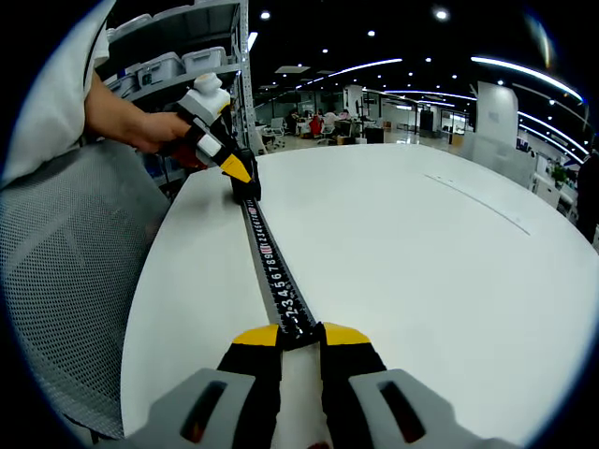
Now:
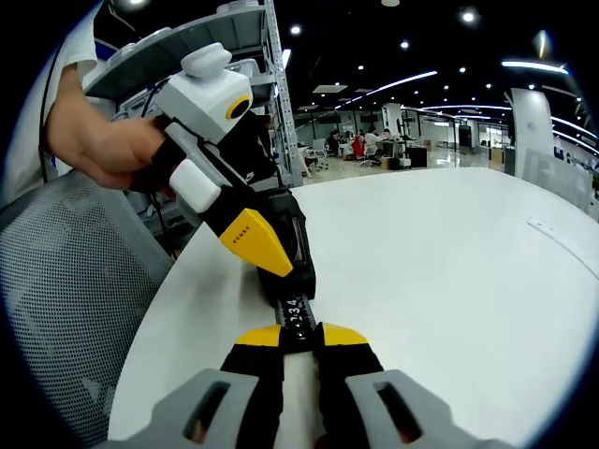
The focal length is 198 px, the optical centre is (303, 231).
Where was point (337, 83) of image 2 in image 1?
[300, 64]
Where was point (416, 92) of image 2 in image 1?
[379, 76]
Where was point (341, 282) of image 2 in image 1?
[273, 194]
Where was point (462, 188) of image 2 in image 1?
[381, 156]
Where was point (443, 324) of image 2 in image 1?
[322, 206]
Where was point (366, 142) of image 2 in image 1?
[324, 121]
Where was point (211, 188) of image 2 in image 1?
[217, 145]
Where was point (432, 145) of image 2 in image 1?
[392, 127]
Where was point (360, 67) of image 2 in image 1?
[325, 50]
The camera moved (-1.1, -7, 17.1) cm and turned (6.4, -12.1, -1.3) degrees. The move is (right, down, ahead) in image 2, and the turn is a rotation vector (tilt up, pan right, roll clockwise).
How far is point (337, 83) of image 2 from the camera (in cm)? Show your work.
Same point in image 1: (300, 64)
Lens distortion: too large to triangulate
Depth ≈ 423.4 cm
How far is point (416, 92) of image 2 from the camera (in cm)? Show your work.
Same point in image 1: (379, 76)
Lens distortion: too large to triangulate
Depth ≈ 417.1 cm
